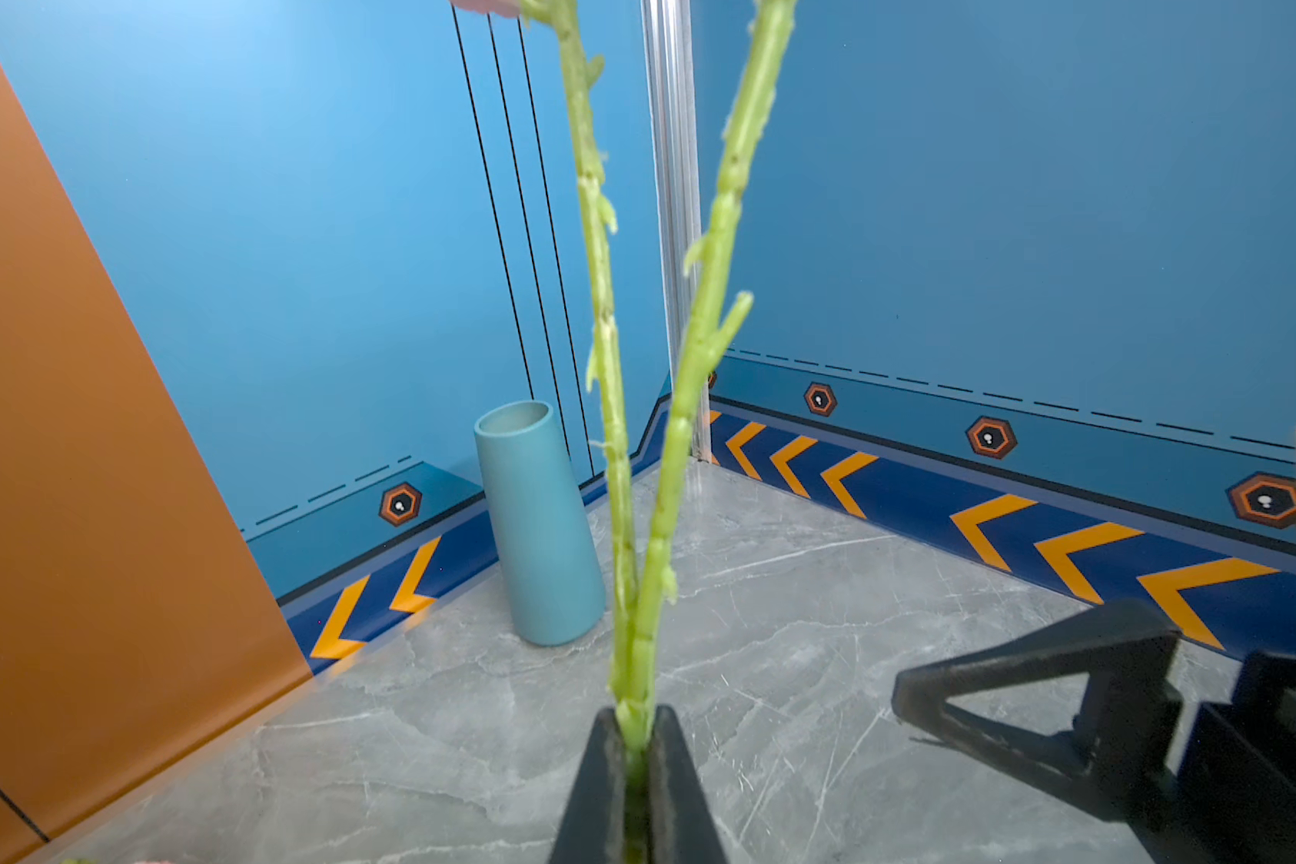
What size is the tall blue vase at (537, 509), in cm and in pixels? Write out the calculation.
Real size ~ 22.2 cm
Endpoints: (514, 402), (567, 642)
Size in the image = sqrt((567 - 514)**2 + (642 - 402)**2) = 246 px
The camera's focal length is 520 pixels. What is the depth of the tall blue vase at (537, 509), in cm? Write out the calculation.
Depth = focal length * real size / size in the image = 520 * 22.2 / 246 = 46.9 cm
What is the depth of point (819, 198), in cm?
59.3
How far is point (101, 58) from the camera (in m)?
0.348
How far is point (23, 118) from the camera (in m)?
0.331
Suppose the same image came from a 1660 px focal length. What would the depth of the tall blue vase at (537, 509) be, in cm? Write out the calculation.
Depth = focal length * real size / size in the image = 1660 * 22.2 / 246 = 149.8 cm
